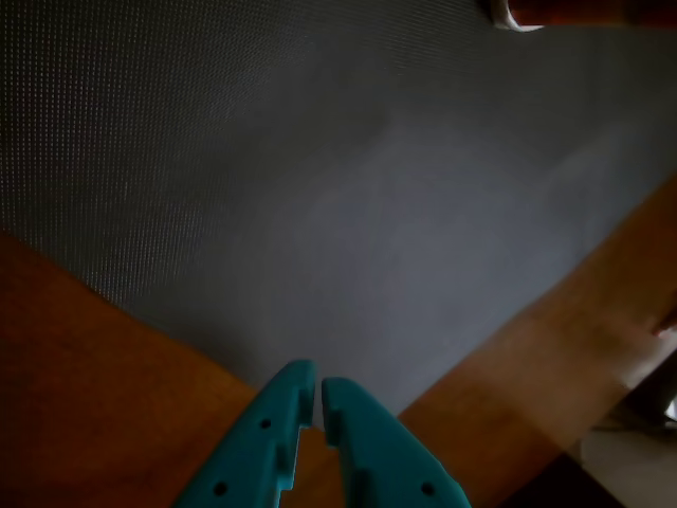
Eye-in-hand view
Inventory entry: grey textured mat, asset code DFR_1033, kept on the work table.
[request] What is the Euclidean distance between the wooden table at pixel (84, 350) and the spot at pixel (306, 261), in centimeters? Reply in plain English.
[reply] distance from the wooden table at pixel (84, 350) to the spot at pixel (306, 261) is roughly 8.5 cm
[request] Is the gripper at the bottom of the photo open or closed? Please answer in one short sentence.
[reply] The gripper is closed or very nearly closed.
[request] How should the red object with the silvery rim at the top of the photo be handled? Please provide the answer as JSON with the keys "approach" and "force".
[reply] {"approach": "open the fingers and close them evenly around its sides", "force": "gentle"}
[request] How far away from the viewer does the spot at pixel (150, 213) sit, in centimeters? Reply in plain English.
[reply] From where the picture was taken, the spot at pixel (150, 213) is about 11.5 cm away.
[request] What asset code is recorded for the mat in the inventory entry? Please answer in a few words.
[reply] DFR_1033
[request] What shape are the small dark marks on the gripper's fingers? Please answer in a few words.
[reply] Small and round.
